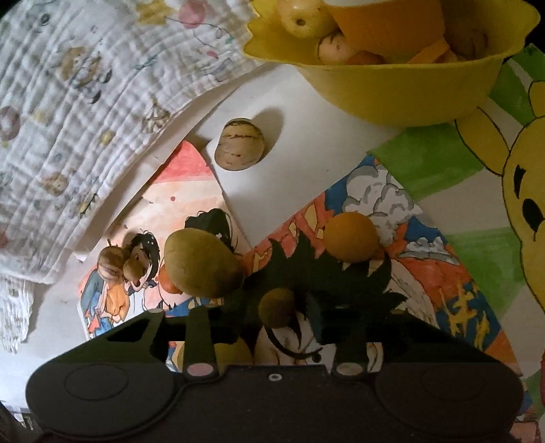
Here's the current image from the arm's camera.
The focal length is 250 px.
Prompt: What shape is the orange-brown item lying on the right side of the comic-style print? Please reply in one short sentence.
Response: It is round, roughly like a ball.

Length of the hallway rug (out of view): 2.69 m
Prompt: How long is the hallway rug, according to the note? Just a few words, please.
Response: 2.69 m

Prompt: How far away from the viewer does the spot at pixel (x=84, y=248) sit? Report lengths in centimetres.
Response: about 28.3 centimetres

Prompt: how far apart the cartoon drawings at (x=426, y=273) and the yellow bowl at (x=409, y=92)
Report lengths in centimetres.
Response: about 11.1 centimetres

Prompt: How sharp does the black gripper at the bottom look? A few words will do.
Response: Somewhat blurry and soft.

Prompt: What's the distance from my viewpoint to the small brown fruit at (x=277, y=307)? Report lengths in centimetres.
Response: about 17.4 centimetres

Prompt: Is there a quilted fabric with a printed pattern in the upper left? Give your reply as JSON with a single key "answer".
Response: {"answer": "yes"}

